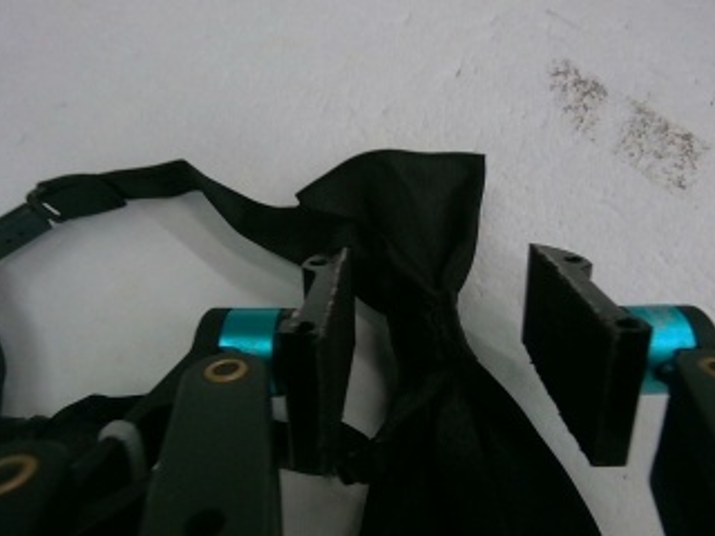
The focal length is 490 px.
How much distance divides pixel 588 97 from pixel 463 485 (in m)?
0.124

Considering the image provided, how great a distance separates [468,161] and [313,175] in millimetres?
44

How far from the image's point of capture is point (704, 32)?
0.157m

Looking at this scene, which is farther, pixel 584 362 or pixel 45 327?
pixel 45 327

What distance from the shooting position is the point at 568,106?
0.145 metres

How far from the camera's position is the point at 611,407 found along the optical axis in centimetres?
6.7

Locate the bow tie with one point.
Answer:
[410, 202]

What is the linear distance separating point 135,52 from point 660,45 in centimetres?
17.3

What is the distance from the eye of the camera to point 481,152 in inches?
5.46

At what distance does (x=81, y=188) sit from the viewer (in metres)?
0.129

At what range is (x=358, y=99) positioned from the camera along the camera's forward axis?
0.149 meters

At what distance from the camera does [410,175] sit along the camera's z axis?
111 millimetres

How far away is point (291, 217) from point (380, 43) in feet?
0.275

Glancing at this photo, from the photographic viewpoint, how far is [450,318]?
0.096m

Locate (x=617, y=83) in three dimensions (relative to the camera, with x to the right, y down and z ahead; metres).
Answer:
(0.083, -0.059, 0.148)

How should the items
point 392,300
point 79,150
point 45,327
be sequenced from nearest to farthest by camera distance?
point 392,300, point 45,327, point 79,150

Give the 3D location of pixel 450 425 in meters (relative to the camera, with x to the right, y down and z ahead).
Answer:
(0.017, 0.028, 0.086)

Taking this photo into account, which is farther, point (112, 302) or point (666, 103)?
point (666, 103)
